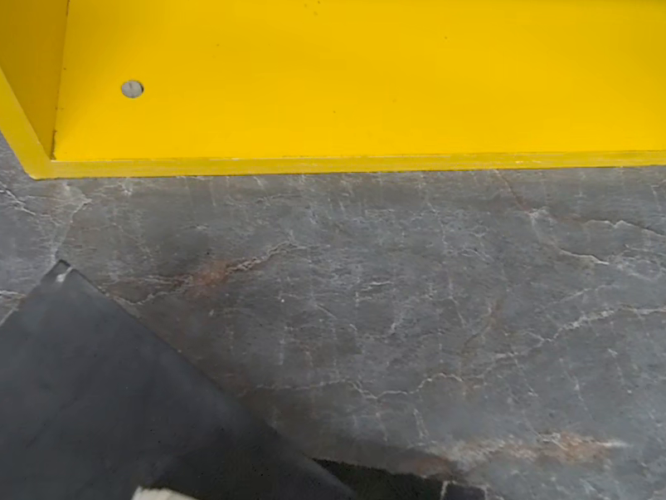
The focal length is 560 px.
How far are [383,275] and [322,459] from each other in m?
0.078

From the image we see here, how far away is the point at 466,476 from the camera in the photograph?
220 millimetres

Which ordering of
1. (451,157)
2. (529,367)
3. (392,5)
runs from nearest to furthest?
(529,367) < (451,157) < (392,5)

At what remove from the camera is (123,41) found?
26.7 cm

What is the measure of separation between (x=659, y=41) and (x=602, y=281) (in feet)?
0.488

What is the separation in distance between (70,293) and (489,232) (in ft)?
0.624

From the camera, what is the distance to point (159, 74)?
0.859ft

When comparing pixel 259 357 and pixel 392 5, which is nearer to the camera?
pixel 259 357

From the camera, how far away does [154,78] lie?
10.25 inches

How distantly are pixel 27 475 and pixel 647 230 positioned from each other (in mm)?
279

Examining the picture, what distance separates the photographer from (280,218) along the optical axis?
25.5 centimetres

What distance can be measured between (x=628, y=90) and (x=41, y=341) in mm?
300

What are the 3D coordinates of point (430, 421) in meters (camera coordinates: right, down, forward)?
(0.040, 0.065, 0.227)

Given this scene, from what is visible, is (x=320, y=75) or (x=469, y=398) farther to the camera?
(x=320, y=75)

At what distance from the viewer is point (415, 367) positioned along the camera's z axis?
23.5 centimetres

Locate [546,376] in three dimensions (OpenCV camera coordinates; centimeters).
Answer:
(9.3, 5.1, 24.1)

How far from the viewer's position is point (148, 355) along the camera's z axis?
0.470ft

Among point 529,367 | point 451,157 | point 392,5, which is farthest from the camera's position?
point 392,5

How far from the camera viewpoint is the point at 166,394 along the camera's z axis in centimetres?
14.3

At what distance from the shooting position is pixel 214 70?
267 millimetres

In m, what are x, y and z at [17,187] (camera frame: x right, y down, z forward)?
(-0.136, -0.025, 0.244)

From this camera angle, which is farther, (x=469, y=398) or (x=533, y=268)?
(x=533, y=268)

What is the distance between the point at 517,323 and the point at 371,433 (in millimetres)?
82
